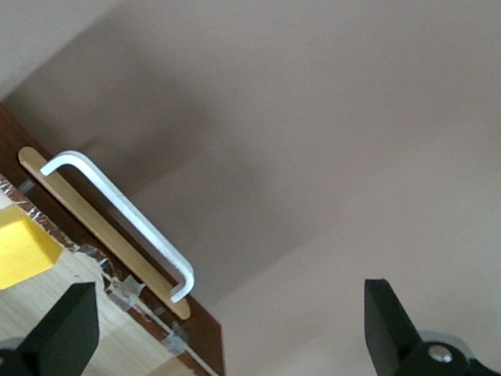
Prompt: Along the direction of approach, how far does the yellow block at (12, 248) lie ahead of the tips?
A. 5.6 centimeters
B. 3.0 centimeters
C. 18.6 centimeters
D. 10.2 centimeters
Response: C

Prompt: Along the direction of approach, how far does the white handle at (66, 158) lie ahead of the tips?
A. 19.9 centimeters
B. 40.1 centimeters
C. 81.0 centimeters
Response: A

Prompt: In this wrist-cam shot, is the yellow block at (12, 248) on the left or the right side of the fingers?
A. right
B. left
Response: B

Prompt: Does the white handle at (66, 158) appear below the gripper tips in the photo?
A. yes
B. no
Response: B

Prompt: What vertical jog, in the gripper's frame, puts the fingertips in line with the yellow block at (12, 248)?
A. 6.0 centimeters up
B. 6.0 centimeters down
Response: B

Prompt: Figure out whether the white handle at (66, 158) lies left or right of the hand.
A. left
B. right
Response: A

